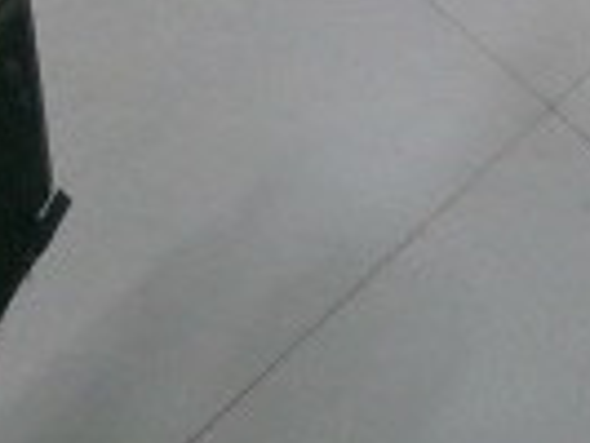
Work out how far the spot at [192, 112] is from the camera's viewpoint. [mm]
Maybe 144 mm.
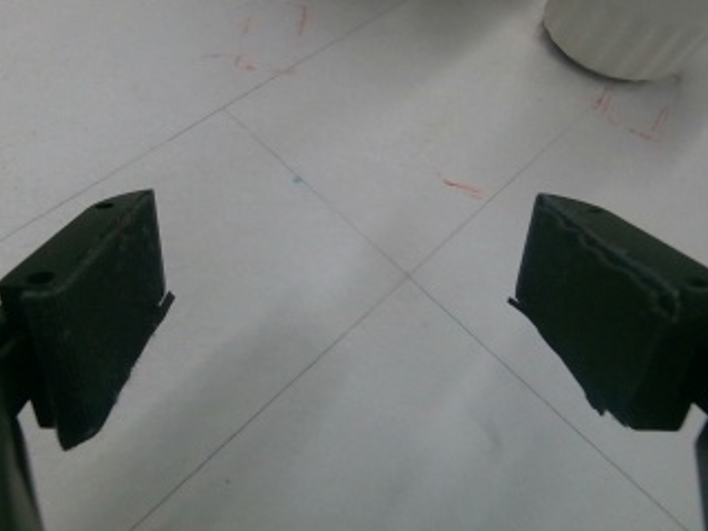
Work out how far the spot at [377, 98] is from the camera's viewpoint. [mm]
Maybe 189 mm.
